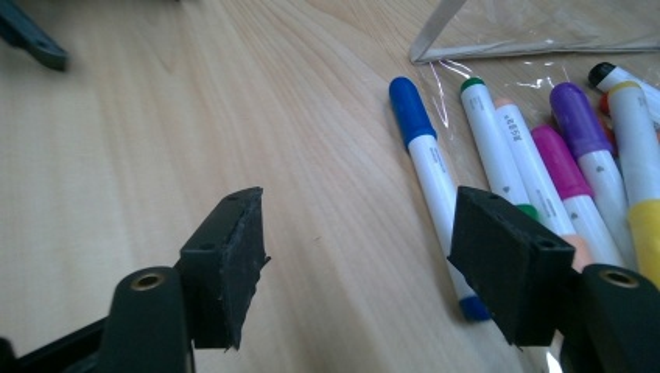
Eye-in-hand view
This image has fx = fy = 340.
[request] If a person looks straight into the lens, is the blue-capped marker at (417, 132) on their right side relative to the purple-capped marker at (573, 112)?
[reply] yes
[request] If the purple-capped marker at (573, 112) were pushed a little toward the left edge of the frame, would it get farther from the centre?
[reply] no
